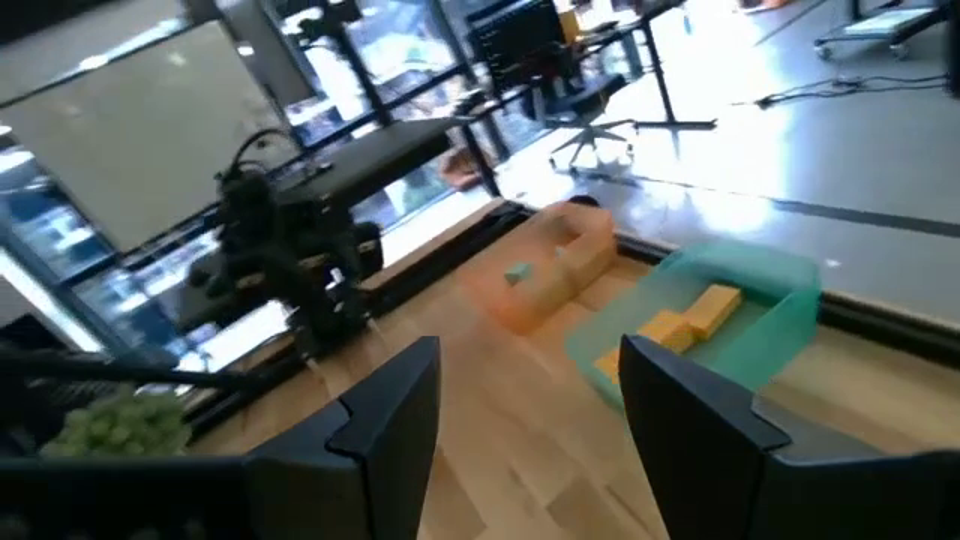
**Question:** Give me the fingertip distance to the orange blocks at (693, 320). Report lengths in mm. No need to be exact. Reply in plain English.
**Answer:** Roughly 396mm.

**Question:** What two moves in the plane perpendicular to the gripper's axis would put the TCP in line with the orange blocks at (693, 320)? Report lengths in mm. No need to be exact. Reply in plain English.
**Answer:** Move 182mm to the right and 149mm down.

